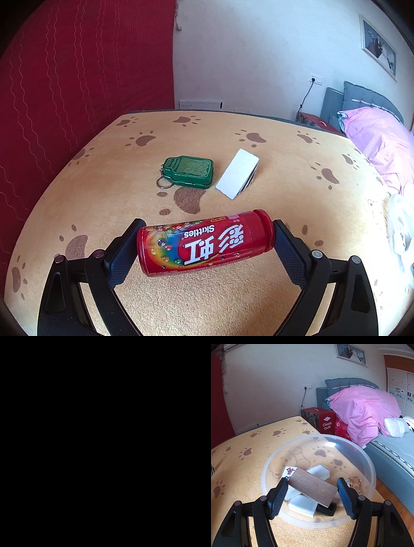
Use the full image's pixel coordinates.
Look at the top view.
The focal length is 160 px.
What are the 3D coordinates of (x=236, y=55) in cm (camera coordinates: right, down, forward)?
(24.7, -104.6, 108.0)

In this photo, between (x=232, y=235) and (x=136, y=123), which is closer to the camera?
(x=232, y=235)

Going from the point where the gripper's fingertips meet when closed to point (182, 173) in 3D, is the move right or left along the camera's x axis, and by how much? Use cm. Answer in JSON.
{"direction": "left", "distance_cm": 2.9}

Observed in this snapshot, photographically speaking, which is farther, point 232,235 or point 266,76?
point 266,76

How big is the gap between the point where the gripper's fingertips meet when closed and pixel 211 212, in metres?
0.04

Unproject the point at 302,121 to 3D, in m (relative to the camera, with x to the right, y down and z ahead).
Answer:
(0.872, -0.495, 1.223)

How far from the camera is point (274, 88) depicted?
123.2 cm

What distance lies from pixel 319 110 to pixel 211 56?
1.23 meters

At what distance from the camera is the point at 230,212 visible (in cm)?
17.3

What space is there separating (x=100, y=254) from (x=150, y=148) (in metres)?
0.23

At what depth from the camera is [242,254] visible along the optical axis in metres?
0.09

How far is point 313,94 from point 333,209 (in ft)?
5.32

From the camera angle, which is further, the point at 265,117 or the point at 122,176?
the point at 265,117

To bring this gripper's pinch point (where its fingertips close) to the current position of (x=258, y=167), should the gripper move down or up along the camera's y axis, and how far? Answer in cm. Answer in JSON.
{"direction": "up", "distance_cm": 4.8}

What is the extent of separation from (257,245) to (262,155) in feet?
0.63

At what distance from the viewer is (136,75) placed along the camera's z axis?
1.813ft

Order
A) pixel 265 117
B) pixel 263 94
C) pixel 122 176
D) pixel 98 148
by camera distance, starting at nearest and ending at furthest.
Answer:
1. pixel 122 176
2. pixel 98 148
3. pixel 265 117
4. pixel 263 94

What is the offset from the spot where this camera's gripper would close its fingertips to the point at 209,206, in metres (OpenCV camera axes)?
(0.003, -0.001, 0.048)

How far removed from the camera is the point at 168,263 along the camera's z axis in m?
0.08

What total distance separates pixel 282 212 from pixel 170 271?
0.14m

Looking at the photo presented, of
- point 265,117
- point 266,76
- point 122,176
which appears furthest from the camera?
point 266,76

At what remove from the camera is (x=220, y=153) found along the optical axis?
10.14 inches

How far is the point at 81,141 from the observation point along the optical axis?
0.950 ft

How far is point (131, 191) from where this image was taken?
0.19 metres

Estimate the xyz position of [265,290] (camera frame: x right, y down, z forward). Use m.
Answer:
(0.051, 0.102, 0.107)

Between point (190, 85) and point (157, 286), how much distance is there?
4.905 feet

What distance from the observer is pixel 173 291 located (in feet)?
0.35
